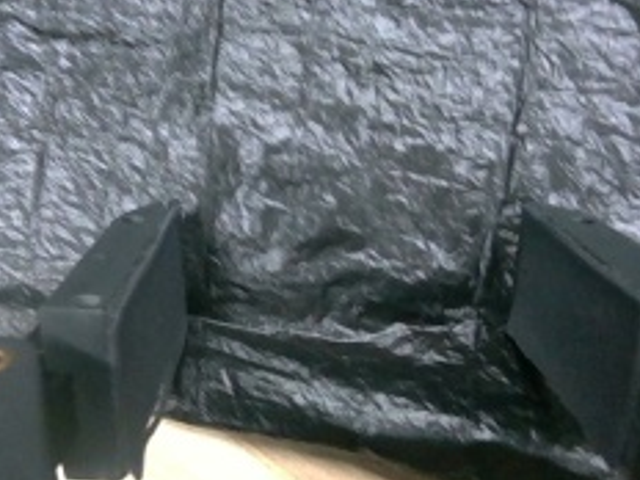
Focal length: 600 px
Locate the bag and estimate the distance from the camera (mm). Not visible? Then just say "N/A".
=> 362,81, 117 mm
